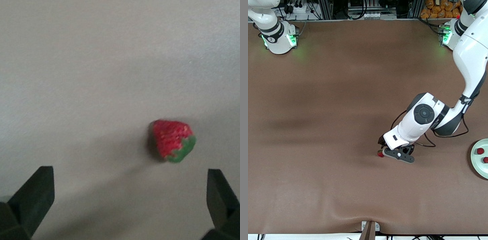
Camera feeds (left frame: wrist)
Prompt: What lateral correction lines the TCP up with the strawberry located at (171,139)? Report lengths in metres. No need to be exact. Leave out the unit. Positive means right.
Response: 0.03

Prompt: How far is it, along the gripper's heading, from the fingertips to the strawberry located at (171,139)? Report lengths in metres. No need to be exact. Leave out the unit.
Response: 0.04

